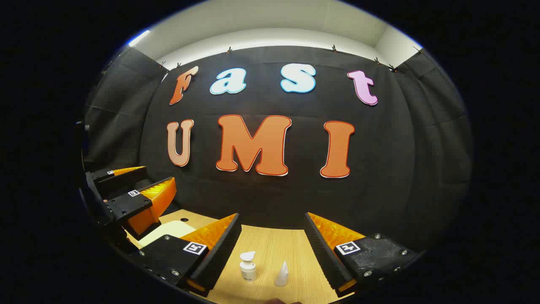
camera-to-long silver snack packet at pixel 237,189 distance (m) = long silver snack packet not found
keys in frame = nope
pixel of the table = 270,240
